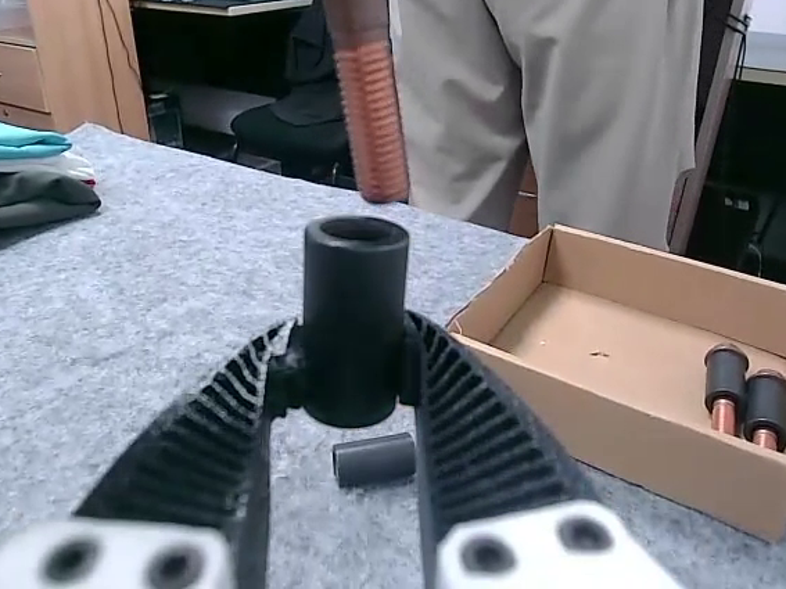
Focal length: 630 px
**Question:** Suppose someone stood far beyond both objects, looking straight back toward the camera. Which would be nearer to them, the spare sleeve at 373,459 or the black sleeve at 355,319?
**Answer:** the spare sleeve

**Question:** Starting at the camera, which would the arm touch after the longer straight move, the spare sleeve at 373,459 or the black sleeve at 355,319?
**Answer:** the spare sleeve

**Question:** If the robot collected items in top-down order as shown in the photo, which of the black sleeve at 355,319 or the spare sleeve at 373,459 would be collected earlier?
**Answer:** the black sleeve

